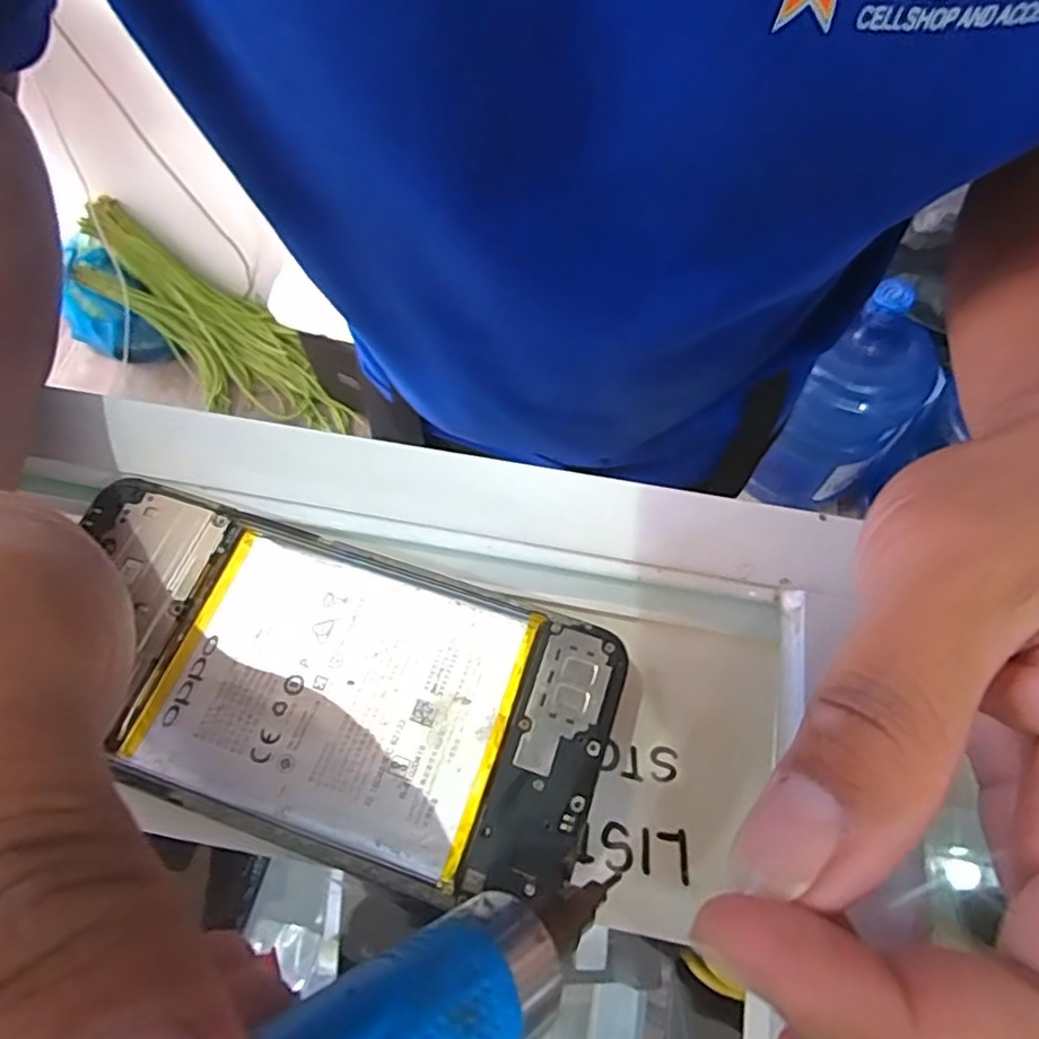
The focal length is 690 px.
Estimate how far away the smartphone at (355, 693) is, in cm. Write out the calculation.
Edges: (82, 518), (621, 697)
True span across the view ≈ 14.0 cm
Span in the image = √((621 − 82)² + (697 − 518)²) = 568 px
Depth = focal length × true span / span in the image = 690 × 14.0 / 568 = 17.0 cm
